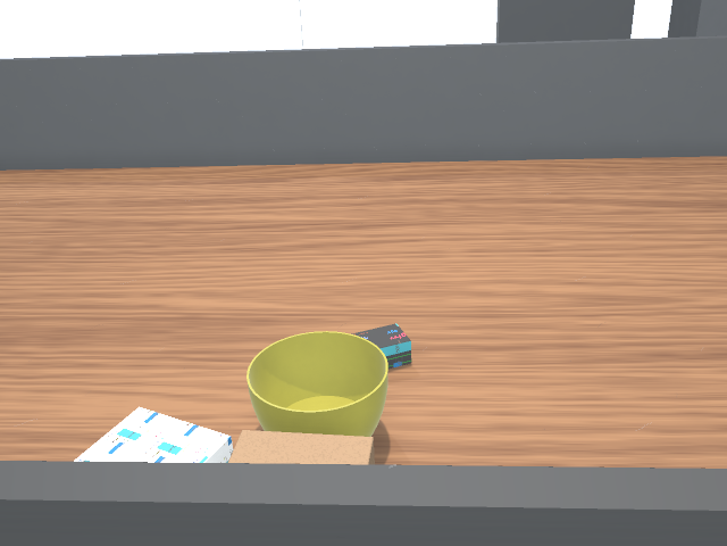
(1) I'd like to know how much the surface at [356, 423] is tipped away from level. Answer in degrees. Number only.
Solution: 82
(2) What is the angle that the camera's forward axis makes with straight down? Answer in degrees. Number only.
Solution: 63
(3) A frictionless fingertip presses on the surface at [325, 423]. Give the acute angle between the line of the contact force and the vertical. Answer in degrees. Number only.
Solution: 86
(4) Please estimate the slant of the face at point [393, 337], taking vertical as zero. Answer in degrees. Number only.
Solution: 90
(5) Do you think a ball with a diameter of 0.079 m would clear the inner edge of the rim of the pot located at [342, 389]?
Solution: Yep.
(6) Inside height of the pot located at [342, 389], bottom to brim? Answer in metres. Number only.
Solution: 0.070
